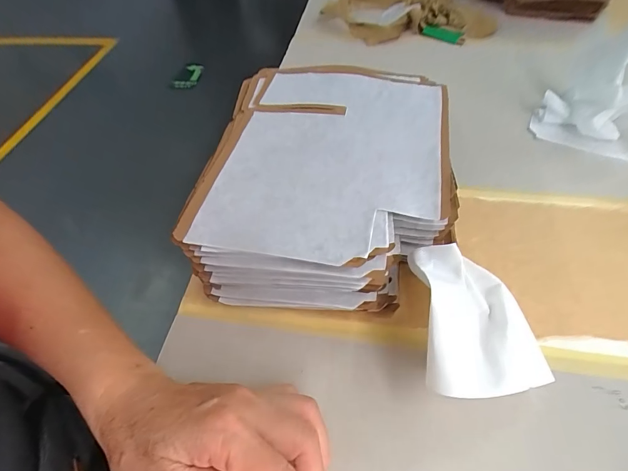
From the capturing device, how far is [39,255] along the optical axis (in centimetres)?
27.6

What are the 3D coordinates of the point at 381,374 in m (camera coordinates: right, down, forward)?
(0.053, 0.108, 0.275)

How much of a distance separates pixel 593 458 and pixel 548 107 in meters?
0.377

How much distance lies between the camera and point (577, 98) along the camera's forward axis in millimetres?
433

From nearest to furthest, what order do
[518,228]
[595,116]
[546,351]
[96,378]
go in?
1. [96,378]
2. [546,351]
3. [518,228]
4. [595,116]

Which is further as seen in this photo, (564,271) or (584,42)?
(584,42)

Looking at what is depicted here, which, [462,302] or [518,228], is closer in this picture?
[462,302]

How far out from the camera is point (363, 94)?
0.367 metres

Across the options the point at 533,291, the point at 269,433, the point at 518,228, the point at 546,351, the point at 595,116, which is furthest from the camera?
the point at 595,116

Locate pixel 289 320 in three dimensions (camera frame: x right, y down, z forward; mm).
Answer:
(-20, 71, 297)

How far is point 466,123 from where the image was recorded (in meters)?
0.679

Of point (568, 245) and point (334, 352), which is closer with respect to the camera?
point (334, 352)

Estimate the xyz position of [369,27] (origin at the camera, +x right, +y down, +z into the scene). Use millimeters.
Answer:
(91, -342, 585)

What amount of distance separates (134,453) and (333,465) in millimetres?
126

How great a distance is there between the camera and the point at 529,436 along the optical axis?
0.779 feet

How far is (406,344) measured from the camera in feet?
0.936

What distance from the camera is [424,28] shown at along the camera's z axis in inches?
23.23

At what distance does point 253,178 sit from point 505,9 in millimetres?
623

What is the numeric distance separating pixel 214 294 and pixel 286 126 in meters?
0.164

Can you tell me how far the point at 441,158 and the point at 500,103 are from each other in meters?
0.448

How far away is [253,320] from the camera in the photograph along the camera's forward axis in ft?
0.973

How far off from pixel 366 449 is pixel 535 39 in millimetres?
655

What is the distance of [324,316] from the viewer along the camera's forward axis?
0.298m
